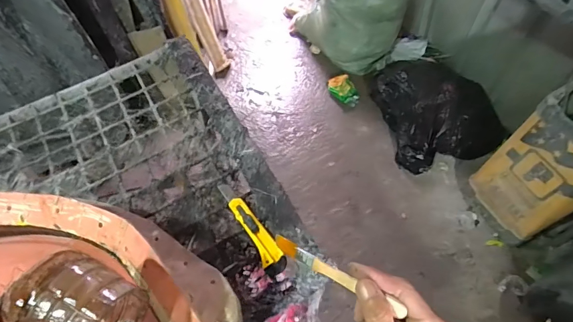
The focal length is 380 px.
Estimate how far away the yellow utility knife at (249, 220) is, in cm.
63.7
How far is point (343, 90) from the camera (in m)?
1.835
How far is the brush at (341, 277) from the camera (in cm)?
32.9
